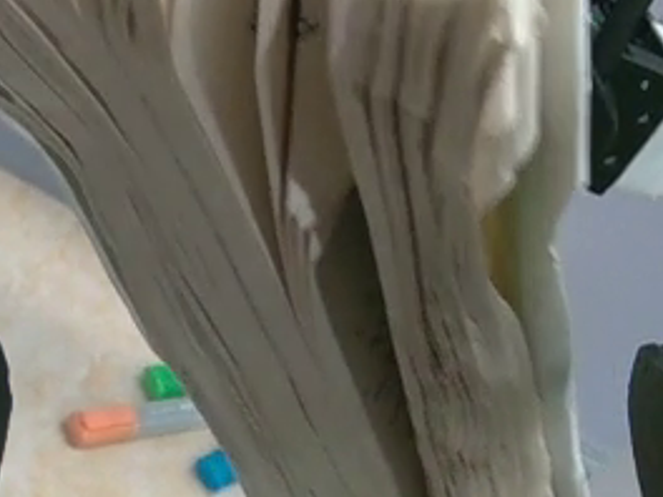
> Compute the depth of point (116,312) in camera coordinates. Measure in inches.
I'd estimate 32.4 in.
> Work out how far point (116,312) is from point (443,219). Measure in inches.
It comes to 28.7 in.
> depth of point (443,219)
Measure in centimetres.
Roughly 11.8 cm.
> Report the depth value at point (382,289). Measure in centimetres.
The depth is 13.8 cm.
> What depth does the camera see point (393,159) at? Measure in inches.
4.4 in from the camera.
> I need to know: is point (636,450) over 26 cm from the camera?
No
